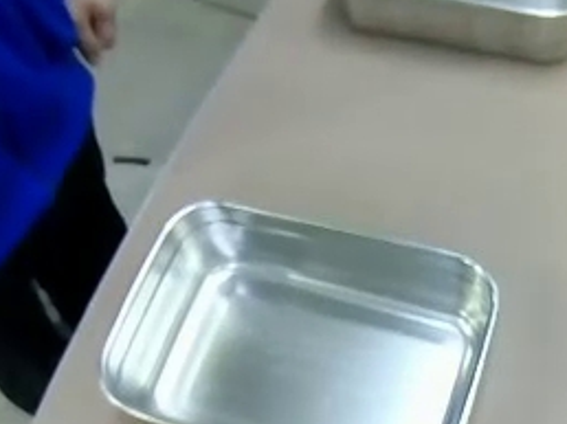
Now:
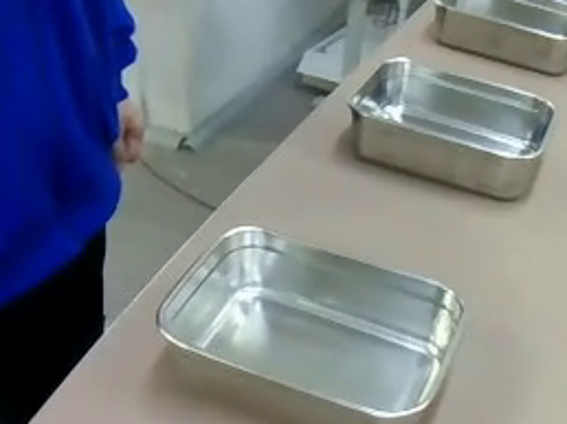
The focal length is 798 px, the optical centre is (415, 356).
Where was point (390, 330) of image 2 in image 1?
[406, 304]
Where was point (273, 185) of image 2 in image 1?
[247, 92]
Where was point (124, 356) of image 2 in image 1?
[88, 390]
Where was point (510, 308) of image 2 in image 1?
[566, 237]
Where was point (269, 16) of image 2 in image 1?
out of view
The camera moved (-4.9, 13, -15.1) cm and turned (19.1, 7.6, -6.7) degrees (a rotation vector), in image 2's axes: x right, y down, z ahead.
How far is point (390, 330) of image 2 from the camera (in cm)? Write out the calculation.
Match in image 1: (406, 304)
Lens distortion: small
Corrected for the turn = (406, 304) rotated by (-19.1, -7.6, 6.7) degrees = (287, 569)
Parallax in y = 569 − 330 = 239 px
Pixels from centre = 569 − 356 = 213 px
Depth = (focal length × move down − pixels from centre × move ahead) ÷ parallax = (798 × 13 − 213 × (-15.1)) ÷ 239 = (10374 − (-3216.3)) ÷ 239 = 13590.3 ÷ 239 = 56.9 cm
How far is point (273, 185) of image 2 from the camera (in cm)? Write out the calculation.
Match in image 1: (247, 92)
Lens distortion: too large to triangulate
Depth by eye ≈ 68.4 cm
